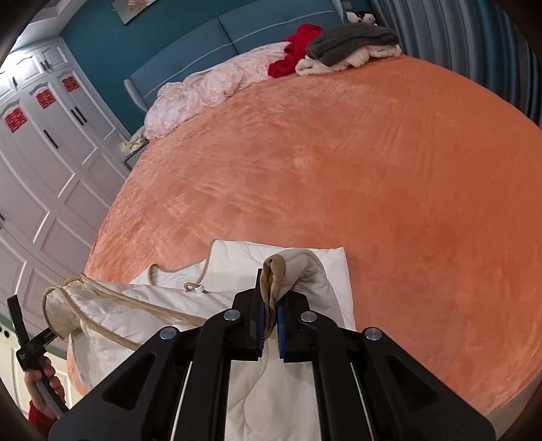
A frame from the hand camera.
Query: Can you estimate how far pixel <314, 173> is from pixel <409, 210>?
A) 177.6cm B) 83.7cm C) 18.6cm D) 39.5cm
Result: C) 18.6cm
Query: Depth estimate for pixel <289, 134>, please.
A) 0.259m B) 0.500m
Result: B) 0.500m
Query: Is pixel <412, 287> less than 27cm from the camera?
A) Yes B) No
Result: A) Yes
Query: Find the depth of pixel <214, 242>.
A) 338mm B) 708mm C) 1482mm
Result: A) 338mm
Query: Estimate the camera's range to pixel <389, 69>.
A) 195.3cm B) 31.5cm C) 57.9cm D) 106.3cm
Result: C) 57.9cm
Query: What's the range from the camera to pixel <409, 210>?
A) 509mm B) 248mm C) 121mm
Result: B) 248mm
